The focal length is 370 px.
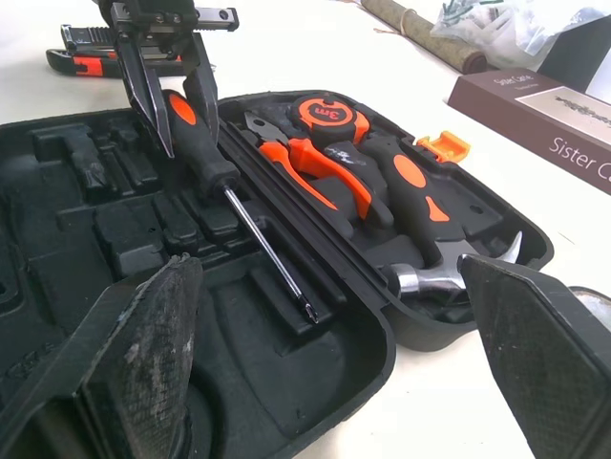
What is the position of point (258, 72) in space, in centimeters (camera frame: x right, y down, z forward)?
(-5.7, -18.8, 44.5)

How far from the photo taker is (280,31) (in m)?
0.587

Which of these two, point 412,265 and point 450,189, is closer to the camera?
point 412,265

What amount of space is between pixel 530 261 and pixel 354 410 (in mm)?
157

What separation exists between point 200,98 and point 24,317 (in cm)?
16.2

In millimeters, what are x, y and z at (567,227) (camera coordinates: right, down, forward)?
(212, -3, 300)

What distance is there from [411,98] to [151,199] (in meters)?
0.370

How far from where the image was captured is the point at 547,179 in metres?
0.368

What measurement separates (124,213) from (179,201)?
3.0 cm

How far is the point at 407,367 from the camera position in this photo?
179 mm

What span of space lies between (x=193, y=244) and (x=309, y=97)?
0.639 ft

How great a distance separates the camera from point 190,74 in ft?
0.835

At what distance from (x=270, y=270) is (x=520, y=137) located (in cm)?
36.9

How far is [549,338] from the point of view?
2.55 inches

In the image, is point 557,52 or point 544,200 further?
point 557,52

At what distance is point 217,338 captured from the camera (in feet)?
0.539

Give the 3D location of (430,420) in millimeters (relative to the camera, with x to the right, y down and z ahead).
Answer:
(54, 83, 162)

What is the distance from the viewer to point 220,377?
0.152 metres

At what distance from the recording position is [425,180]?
0.263m

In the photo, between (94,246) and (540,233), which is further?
(540,233)

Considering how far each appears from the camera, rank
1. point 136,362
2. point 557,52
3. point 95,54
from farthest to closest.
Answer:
point 557,52 → point 95,54 → point 136,362

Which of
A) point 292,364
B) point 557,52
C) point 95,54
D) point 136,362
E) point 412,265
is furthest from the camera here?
point 557,52

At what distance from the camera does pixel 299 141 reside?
0.280 metres
